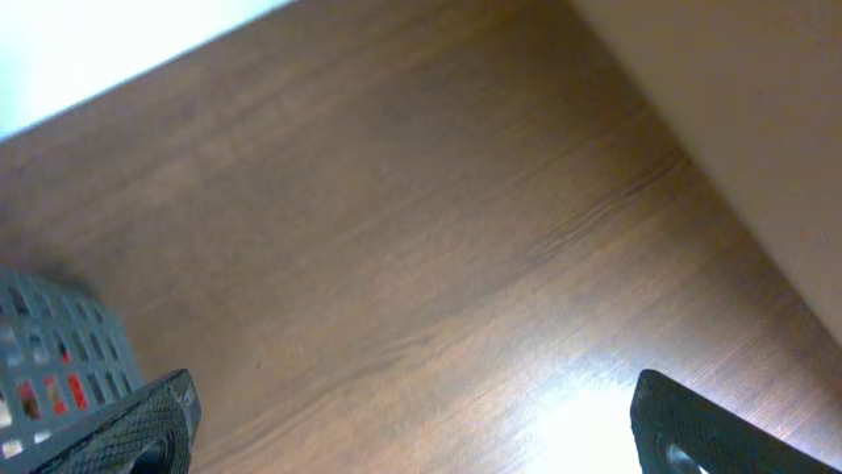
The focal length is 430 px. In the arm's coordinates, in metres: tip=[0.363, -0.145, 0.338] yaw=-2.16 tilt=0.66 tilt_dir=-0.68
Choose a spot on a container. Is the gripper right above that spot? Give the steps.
Container: pixel (54, 356)
Spot straight below the gripper: (393, 348)
Offset right in the picture ≈ -0.230 m
Offset up in the picture ≈ -0.003 m
Picture right, in the arm's axes = (cos(yaw), sin(yaw)) = (cos(-2.16), sin(-2.16)) = (-0.556, -0.831)
Picture up, in the arm's axes = (-sin(yaw), cos(yaw)) = (0.831, -0.556)
Move = offset right × picture right + offset up × picture up = -0.230 × (-0.556, -0.831) + (-0.003) × (0.831, -0.556) = (0.125, 0.193) m
Target = tip + move = (0.363, -0.145) + (0.125, 0.193) = (0.488, 0.048) m
Distance to move = √(0.125² + 0.193²) = 0.230 m
Lined up (within 0.02 m)? 0.230 ≥ 0.02, so no
